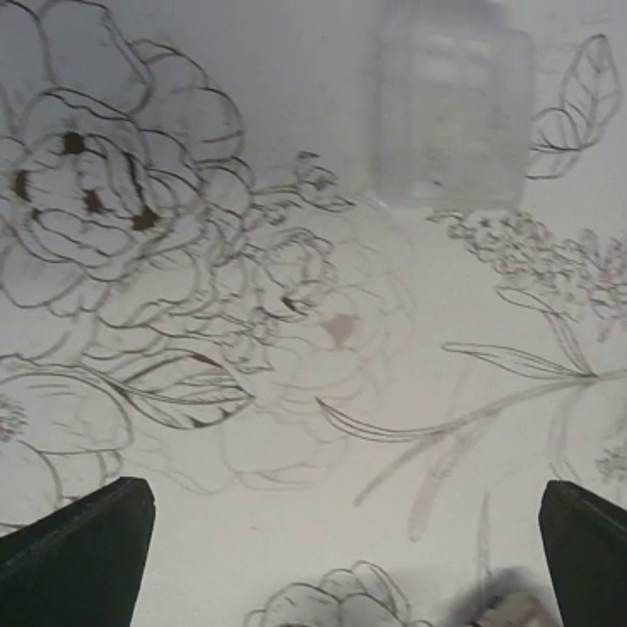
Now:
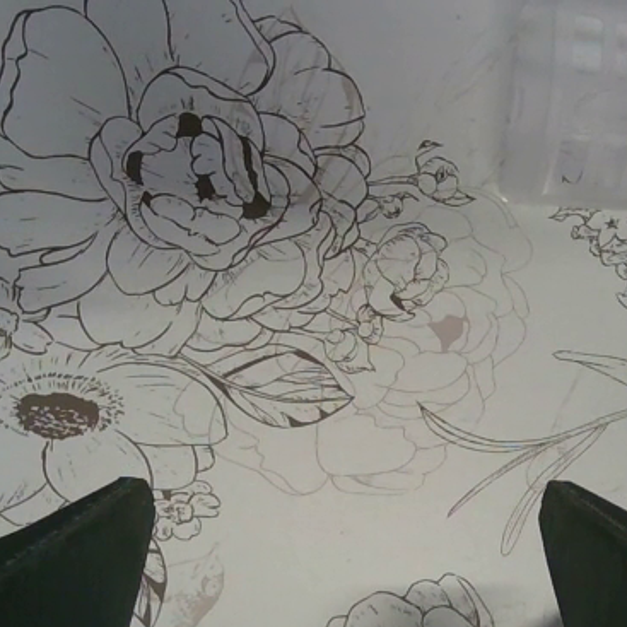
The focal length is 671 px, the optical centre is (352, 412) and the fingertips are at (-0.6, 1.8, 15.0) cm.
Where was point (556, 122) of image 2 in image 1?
[421, 132]
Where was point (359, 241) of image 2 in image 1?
[247, 248]
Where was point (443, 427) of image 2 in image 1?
[343, 421]
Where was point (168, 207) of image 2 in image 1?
[57, 222]
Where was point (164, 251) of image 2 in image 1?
[57, 264]
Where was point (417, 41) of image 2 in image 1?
[288, 61]
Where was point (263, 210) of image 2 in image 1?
[151, 222]
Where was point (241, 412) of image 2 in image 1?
[144, 416]
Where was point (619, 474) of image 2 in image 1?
[515, 455]
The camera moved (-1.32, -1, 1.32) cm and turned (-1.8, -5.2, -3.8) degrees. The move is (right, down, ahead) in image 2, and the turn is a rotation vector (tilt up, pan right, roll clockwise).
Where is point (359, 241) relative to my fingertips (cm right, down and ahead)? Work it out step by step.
Same point in image 1: (247, 248)
Lens distortion: small
With the camera's turn undone = (247, 248) rotated by (1.8, 5.2, 3.8) degrees = (320, 223)
Disparity in x = 320 - 359 = -39 px
Pixels from centre = 320 - 352 = -32 px
Depth = (focal length * move right - pixels from centre * move ahead) / disparity = (671 * (-1.32) - (-32) * 1.32) / (-39) = (-885.72 - (-42.24)) / (-39) = -843.48 / (-39) = 21.6 cm
Right of the camera = (x - centre x) * depth / focal length = (359 - 352) * 21.6 / 671 = 0.2 cm
Down from the camera = (y - centre y) * depth / focal length = (241 - 412) * 21.6 / 671 = -5.5 cm
From the fingertips = (right, down, depth) - fingertips = (0.2, -5.5, 21.6) - (-0.6, 1.8, 15.0) = (0.8, -7.3, 6.6) cm
Would closing now pinch that exact spot? no
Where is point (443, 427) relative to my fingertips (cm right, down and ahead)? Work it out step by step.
Same point in image 1: (343, 421)
Lens distortion: small
With the camera's turn undone = (343, 421) rotated by (1.8, 5.2, 3.8) degrees = (404, 401)
Disparity in x = 404 - 443 = -39 px
Pixels from centre = 404 - 352 = 52 px
Depth = (focal length * move right - pixels from centre * move ahead) / disparity = (671 * (-1.32) - 52 * 1.32) / (-39) = (-885.72 - 68.64) / (-39) = -954.36 / (-39) = 24.5 cm
Right of the camera = (x - centre x) * depth / focal length = (443 - 352) * 24.5 / 671 = 3.3 cm
Down from the camera = (y - centre y) * depth / focal length = (427 - 412) * 24.5 / 671 = 0.5 cm
From the fingertips = (right, down, depth) - fingertips = (3.3, 0.5, 24.5) - (-0.6, 1.8, 15.0) = (3.9, -1.3, 9.5) cm
Would closing now pinch that exact spot? no
